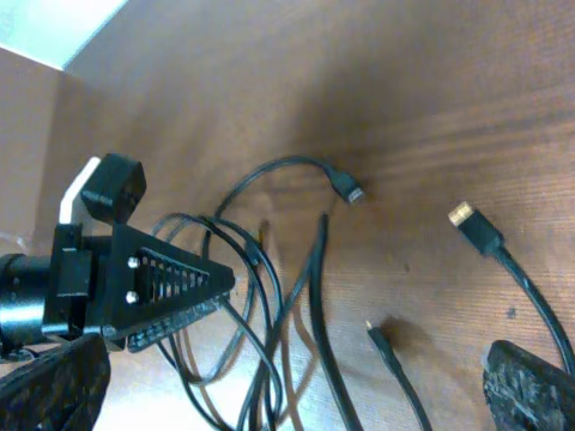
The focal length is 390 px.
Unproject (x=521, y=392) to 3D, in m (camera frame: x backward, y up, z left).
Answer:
(-0.079, -0.037, -0.049)

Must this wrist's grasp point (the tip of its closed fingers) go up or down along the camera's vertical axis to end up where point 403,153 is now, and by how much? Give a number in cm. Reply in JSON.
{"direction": "up", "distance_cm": 7.6}

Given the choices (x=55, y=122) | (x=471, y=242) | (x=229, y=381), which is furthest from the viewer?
(x=55, y=122)

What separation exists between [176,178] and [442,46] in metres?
0.321

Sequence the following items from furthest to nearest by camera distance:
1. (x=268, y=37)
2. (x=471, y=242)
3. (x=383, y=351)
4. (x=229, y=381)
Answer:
(x=268, y=37)
(x=229, y=381)
(x=383, y=351)
(x=471, y=242)

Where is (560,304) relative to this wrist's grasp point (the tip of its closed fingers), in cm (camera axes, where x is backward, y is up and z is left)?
(-8.7, -0.9, -12.9)

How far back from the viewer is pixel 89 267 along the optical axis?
0.686ft

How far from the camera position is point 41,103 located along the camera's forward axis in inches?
35.93

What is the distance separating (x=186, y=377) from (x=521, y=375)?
1.192 ft

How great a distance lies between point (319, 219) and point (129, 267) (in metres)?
0.138

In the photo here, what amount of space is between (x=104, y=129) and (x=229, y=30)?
0.333 metres

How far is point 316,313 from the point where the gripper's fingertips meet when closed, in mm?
195

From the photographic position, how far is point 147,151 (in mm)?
527

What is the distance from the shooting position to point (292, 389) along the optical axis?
290 millimetres

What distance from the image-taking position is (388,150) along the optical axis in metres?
0.263

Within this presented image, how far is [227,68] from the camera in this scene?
0.423m

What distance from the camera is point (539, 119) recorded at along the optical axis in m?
0.201

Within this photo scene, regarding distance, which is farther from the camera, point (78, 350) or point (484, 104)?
point (484, 104)

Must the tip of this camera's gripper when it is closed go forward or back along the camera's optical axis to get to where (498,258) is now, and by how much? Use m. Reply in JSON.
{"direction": "forward", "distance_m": 0.109}

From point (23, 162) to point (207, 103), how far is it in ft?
2.174

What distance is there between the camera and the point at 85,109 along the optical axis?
0.743 metres

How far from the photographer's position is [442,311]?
0.221 m

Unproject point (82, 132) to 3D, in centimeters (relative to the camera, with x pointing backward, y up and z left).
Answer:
(-73.9, 15.7, 38.6)

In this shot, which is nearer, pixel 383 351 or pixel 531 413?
pixel 531 413

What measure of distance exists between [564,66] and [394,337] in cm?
17.8

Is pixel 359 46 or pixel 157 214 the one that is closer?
pixel 359 46

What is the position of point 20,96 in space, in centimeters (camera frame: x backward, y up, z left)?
(-88.4, 26.9, 59.9)
